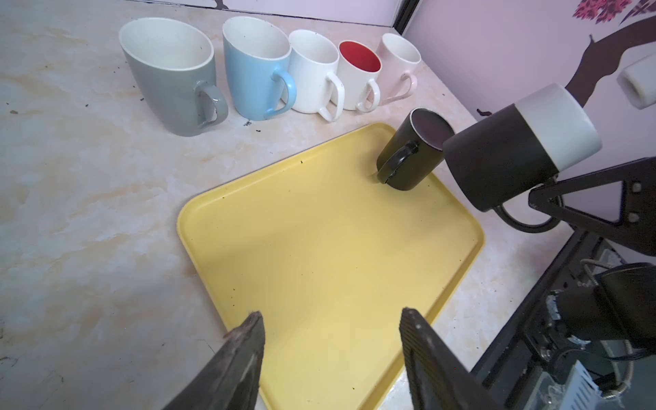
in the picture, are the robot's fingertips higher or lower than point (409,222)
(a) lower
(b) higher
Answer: (a)
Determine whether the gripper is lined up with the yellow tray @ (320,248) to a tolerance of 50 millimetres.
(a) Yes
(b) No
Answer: (b)
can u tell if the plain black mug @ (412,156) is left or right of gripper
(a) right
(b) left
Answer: (a)
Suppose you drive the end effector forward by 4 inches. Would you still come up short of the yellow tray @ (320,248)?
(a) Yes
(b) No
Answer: (a)
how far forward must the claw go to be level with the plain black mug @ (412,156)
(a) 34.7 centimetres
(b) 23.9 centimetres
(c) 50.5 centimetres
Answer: (b)
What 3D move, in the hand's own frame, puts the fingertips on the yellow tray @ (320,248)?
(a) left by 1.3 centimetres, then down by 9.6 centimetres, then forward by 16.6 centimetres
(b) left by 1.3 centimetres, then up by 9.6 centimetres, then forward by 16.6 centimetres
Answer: (a)
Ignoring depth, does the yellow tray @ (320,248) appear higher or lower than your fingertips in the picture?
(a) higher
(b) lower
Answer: (a)
